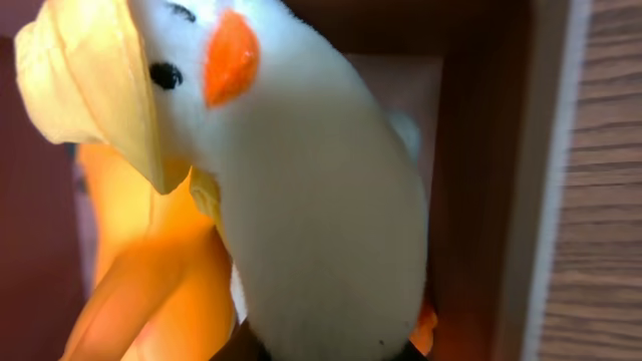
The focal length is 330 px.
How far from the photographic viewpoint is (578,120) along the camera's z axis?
5.67 inches

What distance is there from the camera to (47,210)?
160 millimetres

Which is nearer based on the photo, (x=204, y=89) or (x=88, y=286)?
(x=204, y=89)

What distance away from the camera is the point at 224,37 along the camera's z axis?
0.07m

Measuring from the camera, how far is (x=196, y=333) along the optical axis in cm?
12.1

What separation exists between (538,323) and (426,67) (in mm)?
138

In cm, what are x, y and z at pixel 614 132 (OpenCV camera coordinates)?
(13.2, -2.1, 14.3)

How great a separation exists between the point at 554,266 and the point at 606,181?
46 mm

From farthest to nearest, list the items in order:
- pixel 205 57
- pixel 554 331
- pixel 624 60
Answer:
pixel 554 331, pixel 624 60, pixel 205 57

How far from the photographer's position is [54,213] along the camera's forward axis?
0.16 metres

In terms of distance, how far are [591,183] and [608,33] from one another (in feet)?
0.21

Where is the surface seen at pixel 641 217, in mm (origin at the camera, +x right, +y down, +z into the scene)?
(148, 17, 148)

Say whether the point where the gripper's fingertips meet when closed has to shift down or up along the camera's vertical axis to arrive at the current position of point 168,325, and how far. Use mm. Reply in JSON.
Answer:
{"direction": "down", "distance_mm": 18}

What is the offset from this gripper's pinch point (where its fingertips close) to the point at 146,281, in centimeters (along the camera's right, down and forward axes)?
(-6.0, 0.1, 1.8)

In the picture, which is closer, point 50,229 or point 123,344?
point 123,344

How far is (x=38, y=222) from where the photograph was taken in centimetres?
15.6

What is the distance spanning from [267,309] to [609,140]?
0.17m

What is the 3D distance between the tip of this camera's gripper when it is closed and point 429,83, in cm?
10.6

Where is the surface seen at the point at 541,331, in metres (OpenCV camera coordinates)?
(0.112, 0.077, 0.162)

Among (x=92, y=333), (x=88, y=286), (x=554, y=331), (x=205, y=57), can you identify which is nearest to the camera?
(x=205, y=57)

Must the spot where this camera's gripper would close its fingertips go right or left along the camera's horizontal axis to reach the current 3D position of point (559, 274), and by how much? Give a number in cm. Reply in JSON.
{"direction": "right", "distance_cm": 11.7}

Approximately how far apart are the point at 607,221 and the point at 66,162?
0.27 meters

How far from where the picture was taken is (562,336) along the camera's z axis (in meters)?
0.16

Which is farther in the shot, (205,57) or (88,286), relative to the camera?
(88,286)

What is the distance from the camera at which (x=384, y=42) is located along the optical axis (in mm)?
139

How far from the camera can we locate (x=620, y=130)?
0.469 feet

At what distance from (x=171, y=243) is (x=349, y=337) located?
0.272 feet
